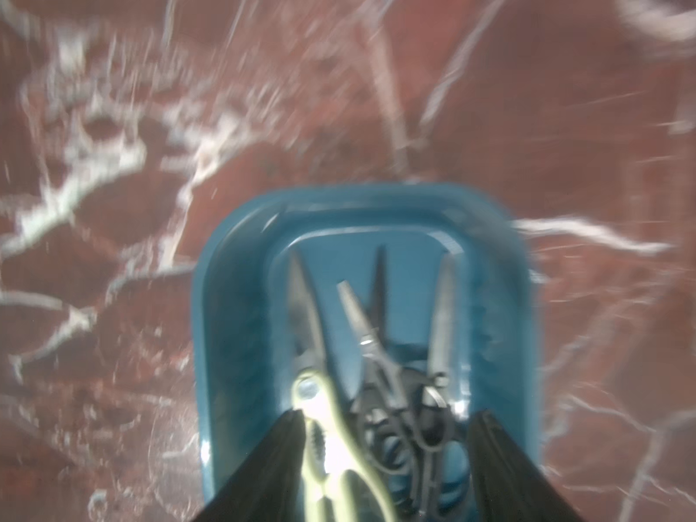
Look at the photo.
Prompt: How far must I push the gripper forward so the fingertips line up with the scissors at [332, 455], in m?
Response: 0.057

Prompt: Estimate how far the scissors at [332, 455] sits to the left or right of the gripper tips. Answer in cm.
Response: 3.6 left

